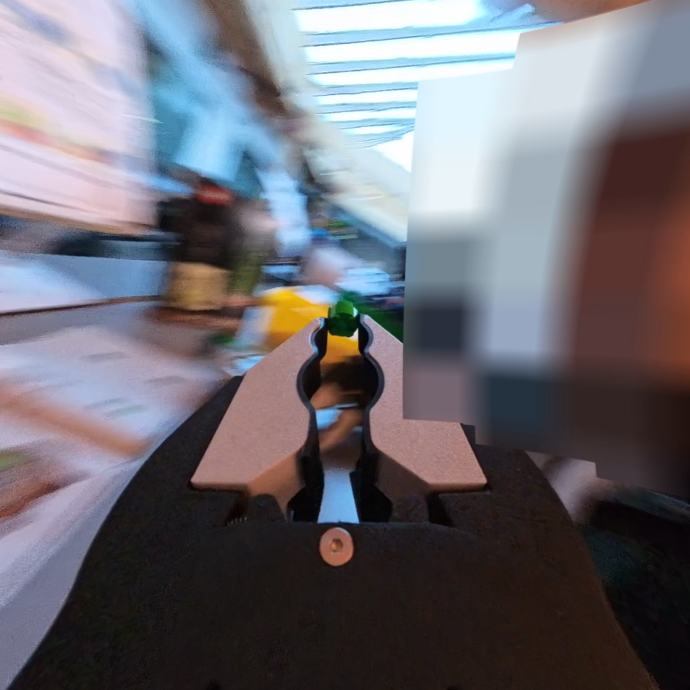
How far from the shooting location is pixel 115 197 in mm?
416

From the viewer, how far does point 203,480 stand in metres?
0.065

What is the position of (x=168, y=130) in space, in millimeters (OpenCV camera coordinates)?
(-2761, -3352, 4535)

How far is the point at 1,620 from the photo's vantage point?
0.154 meters

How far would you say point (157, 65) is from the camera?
399.1 centimetres

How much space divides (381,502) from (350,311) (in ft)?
0.968

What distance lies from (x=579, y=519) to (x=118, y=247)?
314.8 cm

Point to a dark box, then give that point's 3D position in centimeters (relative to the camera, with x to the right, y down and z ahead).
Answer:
[201,243], at (-24.5, -17.4, 49.4)

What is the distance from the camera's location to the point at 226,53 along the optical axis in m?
4.622

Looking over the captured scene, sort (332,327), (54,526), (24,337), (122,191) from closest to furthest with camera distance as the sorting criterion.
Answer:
1. (332,327)
2. (54,526)
3. (24,337)
4. (122,191)

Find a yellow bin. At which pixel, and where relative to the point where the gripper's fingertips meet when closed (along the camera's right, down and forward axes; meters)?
[294,317], offset (-0.119, -0.051, 0.536)

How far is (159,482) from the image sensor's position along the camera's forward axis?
0.064 m

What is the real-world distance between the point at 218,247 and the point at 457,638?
22.77 inches

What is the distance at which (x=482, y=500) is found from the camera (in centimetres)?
6.1

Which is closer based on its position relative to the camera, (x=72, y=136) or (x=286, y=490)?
(x=286, y=490)

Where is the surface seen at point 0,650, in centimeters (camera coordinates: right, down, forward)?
(-17.4, 15.4, 14.6)

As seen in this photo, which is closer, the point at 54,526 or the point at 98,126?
the point at 54,526

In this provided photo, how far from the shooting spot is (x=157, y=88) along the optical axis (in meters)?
4.147

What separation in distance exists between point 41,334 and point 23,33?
31.0cm
